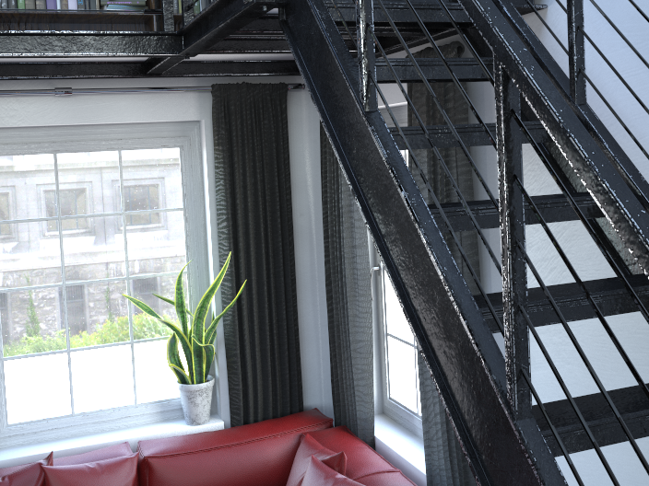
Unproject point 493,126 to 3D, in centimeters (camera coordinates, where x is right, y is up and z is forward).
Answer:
(40, 28, 191)

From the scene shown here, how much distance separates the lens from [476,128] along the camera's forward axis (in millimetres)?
1892

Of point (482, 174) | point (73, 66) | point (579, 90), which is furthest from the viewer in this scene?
point (73, 66)

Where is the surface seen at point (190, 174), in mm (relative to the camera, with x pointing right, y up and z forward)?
(-719, 370, 4383)

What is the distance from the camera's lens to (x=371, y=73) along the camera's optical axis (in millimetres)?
1763

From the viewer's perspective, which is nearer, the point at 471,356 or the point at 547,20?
the point at 471,356

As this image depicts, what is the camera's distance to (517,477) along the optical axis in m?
1.36

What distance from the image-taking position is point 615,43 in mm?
2237

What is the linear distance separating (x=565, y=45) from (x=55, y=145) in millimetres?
2692

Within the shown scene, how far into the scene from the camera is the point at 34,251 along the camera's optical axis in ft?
13.7

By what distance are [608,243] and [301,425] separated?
103 inches

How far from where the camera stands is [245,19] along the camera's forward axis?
246 centimetres

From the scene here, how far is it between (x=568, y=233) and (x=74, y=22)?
105 inches

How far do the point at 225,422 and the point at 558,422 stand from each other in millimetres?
3256

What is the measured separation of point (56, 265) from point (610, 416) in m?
3.37

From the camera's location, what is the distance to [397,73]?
202 centimetres

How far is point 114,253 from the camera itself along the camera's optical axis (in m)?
4.31

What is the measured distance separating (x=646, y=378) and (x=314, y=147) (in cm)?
258

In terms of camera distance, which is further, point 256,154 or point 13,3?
point 256,154

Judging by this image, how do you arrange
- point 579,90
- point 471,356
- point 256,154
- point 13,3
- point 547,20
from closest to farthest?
1. point 471,356
2. point 579,90
3. point 547,20
4. point 13,3
5. point 256,154

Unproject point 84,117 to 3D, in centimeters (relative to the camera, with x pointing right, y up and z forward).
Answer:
(-119, 63, 406)

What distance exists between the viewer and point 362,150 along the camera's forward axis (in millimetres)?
1835

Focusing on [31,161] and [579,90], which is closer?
[579,90]
